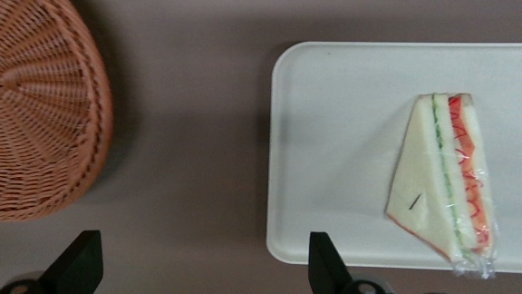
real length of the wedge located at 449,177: 14.5cm
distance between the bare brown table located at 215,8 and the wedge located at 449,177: 25.5cm
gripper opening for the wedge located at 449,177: 8.8cm
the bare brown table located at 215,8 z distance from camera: 31.9cm
